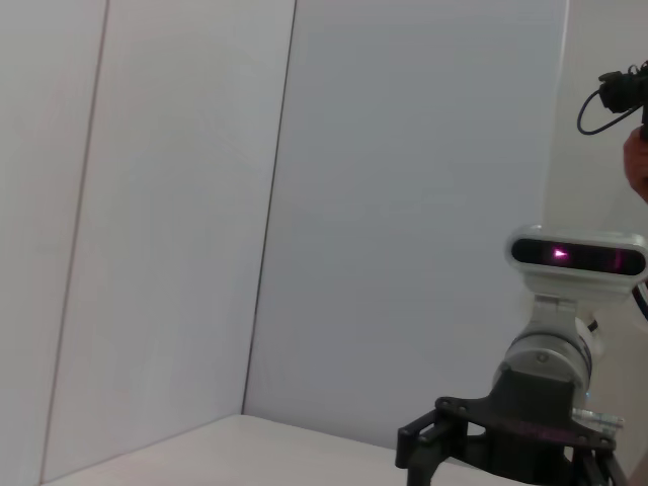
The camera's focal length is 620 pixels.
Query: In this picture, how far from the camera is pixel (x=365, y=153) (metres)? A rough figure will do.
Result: 0.89 m from the camera.
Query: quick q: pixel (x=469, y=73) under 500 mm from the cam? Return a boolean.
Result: false
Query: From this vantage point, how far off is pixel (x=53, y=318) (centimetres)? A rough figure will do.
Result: Somewhere near 55 cm.
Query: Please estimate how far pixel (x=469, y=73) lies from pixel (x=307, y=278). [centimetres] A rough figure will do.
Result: 37 cm or so.
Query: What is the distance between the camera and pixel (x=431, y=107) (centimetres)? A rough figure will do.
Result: The depth is 86 cm.
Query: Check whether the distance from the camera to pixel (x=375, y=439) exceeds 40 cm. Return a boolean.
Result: true
